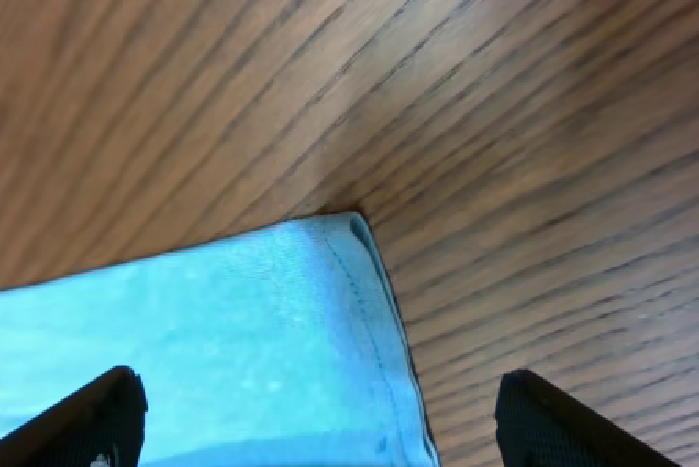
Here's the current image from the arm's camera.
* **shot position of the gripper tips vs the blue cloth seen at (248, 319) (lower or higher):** Lower.
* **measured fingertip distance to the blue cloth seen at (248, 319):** 8.8 cm.
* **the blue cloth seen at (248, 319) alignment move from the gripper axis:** 2.5 cm to the left / 3.9 cm down.
